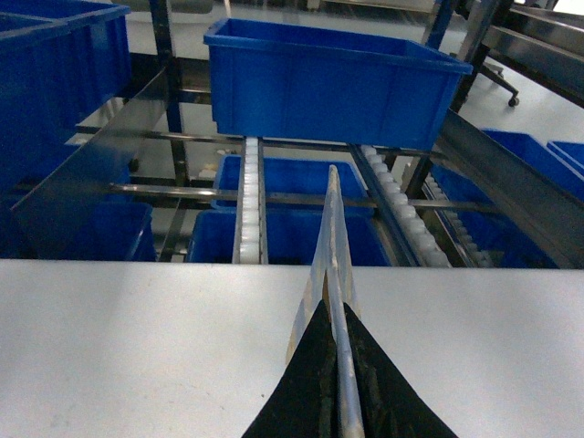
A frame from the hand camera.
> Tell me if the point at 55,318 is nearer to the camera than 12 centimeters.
No
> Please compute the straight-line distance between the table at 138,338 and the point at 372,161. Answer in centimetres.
51.5
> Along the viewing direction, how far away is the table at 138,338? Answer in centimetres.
26.8
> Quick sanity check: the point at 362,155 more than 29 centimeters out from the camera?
Yes
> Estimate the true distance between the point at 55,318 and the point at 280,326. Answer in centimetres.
16.9
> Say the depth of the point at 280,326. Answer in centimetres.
29.1
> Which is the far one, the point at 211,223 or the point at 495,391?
point at 211,223
